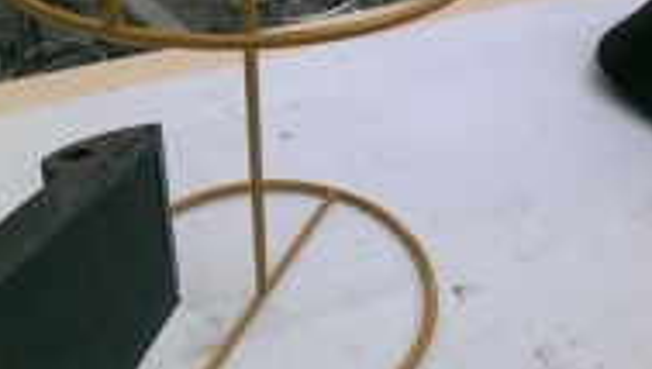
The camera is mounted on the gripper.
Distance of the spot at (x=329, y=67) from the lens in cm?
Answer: The spot at (x=329, y=67) has a depth from the camera of 53 cm.
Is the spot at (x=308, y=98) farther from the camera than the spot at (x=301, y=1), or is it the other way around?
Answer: Of the spot at (x=308, y=98) and the spot at (x=301, y=1), the camera is farther from the spot at (x=301, y=1).
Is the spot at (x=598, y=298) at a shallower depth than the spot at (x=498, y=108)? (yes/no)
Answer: Yes.
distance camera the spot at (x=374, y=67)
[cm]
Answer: Seen from the camera, the spot at (x=374, y=67) lies at a depth of 53 cm.
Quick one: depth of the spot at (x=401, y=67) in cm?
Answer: The depth of the spot at (x=401, y=67) is 53 cm.
